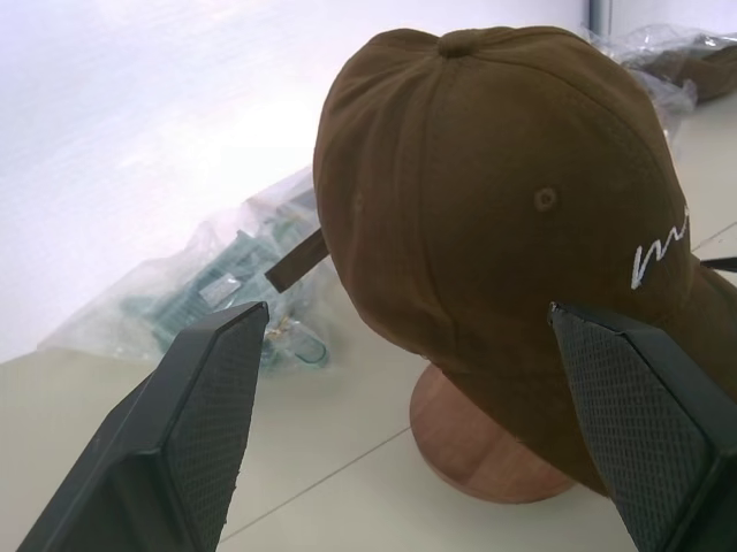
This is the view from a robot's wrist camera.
<question>How long would a straight line from the spot at pixel column 211, row 307 to the point @ column 483, row 443 be in millimeters?</question>
<answer>298</answer>
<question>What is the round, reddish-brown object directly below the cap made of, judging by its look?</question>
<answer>Wood</answer>
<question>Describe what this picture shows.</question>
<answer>A brown cap sits between two dark gripper fingers above a round wooden piece on a pale tiled surface, with clear plastic bags behind it.</answer>
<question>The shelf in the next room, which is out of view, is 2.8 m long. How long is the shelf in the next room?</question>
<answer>The shelf in the next room is 2.8 m long.</answer>
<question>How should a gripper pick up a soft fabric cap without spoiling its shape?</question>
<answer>Grip it gently and avoid squeezing hard, so the fabric isn't crushed.</answer>
